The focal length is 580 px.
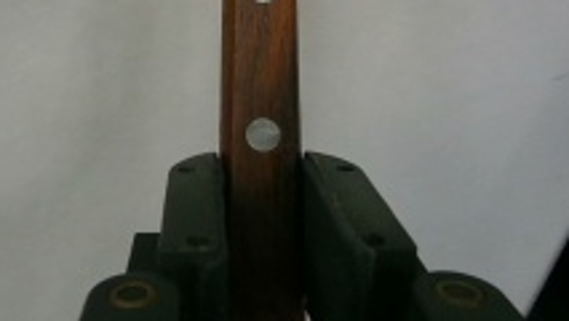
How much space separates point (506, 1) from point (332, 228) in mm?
121

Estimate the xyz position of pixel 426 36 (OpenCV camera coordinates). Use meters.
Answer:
(0.038, -0.034, 0.166)

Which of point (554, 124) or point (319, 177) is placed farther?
point (554, 124)

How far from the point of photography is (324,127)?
0.517 ft

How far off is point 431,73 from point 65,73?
0.10m

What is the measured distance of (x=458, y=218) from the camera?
16.3cm

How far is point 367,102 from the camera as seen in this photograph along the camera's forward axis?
16.1cm

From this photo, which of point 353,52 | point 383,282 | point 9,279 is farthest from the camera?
point 353,52

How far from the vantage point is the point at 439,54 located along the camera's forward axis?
0.544ft

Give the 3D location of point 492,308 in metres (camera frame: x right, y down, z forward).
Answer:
(0.023, 0.017, 0.068)

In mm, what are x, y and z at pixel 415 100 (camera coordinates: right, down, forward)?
(35, -16, 163)

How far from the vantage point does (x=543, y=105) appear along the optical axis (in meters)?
0.17

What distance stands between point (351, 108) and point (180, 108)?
46 millimetres

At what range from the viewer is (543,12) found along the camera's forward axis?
173 mm

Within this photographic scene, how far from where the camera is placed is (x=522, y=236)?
0.546 feet

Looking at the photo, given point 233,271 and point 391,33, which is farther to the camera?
point 391,33

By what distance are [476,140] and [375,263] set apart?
0.11 meters

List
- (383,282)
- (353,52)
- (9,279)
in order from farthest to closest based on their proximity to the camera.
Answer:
(353,52) > (9,279) > (383,282)

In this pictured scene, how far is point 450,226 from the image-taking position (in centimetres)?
16.2

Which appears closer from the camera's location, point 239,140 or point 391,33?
point 239,140

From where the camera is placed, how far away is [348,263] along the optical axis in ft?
0.24

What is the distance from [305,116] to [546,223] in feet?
0.24
